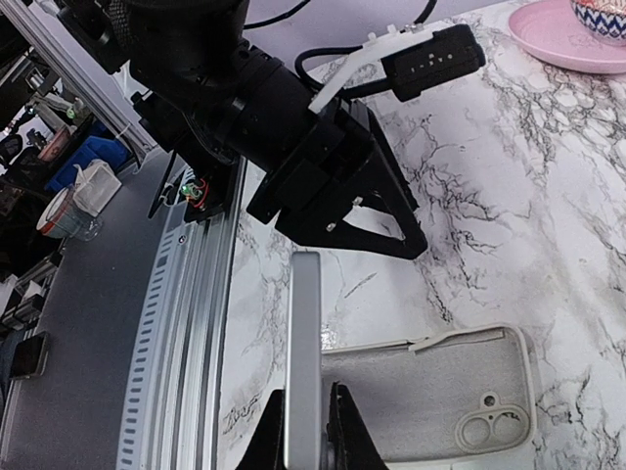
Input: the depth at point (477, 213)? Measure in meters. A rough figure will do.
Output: It's 0.23 m away.
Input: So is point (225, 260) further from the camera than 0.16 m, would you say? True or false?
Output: True.
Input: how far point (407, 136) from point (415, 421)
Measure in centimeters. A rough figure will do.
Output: The distance is about 25 cm.
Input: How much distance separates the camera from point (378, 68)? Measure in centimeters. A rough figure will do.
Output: 42 cm or so.
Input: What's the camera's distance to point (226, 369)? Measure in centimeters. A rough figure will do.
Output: I'd say 25 cm.
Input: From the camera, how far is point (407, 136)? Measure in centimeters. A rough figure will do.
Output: Point (407, 136) sits about 31 cm away.
